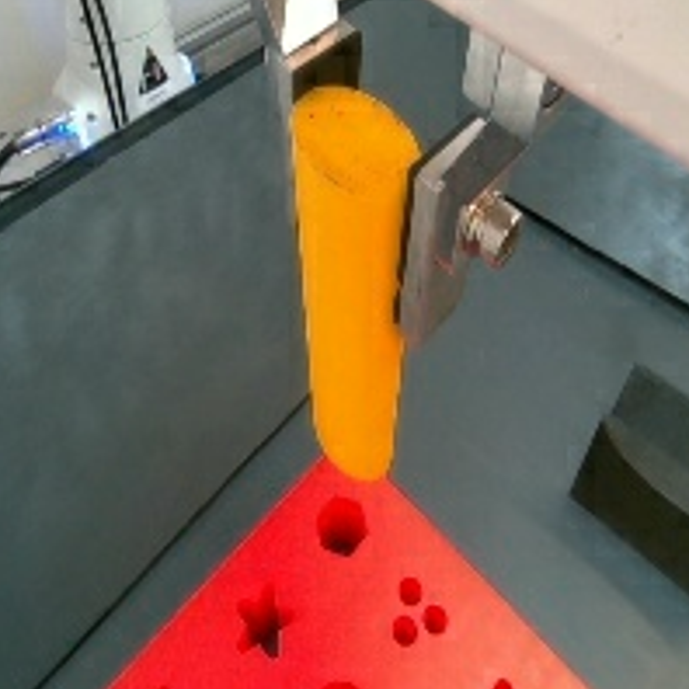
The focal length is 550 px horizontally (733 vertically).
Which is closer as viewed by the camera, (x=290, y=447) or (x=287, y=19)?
(x=287, y=19)

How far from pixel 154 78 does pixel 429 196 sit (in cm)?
54.9

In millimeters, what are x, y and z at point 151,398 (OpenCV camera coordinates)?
(-147, 31, 410)

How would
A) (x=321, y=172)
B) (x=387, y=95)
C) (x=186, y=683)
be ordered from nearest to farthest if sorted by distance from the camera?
(x=321, y=172), (x=186, y=683), (x=387, y=95)

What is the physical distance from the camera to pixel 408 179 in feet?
0.383

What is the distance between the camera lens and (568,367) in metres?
0.515

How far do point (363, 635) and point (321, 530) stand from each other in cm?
6.8

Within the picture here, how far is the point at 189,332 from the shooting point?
429 mm

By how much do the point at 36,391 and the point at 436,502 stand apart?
30.3 centimetres

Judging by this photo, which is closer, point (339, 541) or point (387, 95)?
point (339, 541)

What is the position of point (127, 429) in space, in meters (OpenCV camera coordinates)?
(-0.161, 0.048, 0.399)

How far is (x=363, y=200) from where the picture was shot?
0.116 metres

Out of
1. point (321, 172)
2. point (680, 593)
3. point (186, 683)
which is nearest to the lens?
point (321, 172)

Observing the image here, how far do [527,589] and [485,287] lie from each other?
251 millimetres

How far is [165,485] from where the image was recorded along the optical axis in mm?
412

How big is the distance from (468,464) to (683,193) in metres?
0.320

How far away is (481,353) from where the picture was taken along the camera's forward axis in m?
0.523

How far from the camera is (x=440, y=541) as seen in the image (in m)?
0.365

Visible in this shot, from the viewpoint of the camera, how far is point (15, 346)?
1.187ft

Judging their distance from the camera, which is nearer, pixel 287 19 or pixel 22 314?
pixel 287 19

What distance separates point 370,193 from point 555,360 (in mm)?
450

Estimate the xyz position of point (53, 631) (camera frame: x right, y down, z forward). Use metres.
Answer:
(-0.200, 0.148, 0.364)

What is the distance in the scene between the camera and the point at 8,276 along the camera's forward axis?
0.362 m
